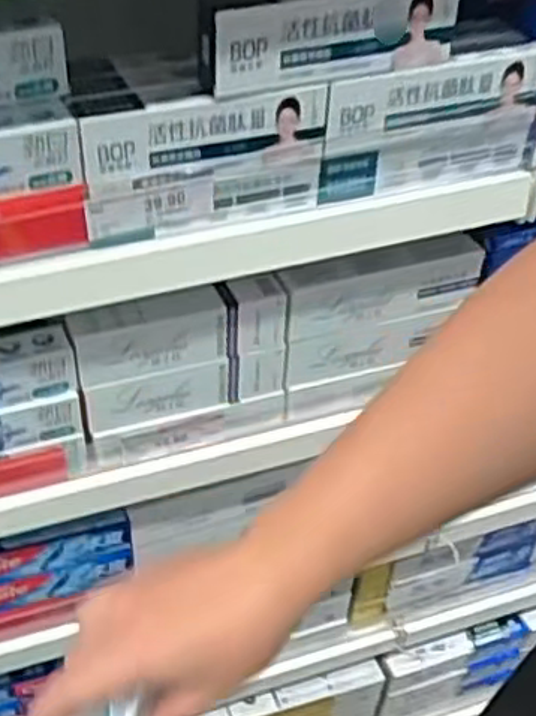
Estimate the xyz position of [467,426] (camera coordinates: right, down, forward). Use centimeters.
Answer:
(9.6, 3.5, 43.0)

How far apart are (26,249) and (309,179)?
0.741ft

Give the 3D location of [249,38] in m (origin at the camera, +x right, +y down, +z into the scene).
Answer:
(-0.016, -0.210, 0.622)

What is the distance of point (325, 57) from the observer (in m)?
0.66

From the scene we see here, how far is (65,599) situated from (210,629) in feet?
1.61

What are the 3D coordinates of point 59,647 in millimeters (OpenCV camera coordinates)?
(-229, 318, 884)

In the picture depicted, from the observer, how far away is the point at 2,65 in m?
0.62

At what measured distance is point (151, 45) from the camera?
2.184 ft

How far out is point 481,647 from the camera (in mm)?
1238

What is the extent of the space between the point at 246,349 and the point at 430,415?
1.209ft

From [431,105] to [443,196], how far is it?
2.96 inches

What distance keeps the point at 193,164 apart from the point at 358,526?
335 mm

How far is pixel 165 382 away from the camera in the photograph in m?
0.77

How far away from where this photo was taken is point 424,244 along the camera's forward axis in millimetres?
789

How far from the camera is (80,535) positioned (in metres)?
0.82

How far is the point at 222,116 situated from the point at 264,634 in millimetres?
384

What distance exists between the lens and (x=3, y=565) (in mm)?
811

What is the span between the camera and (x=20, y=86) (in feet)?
2.04
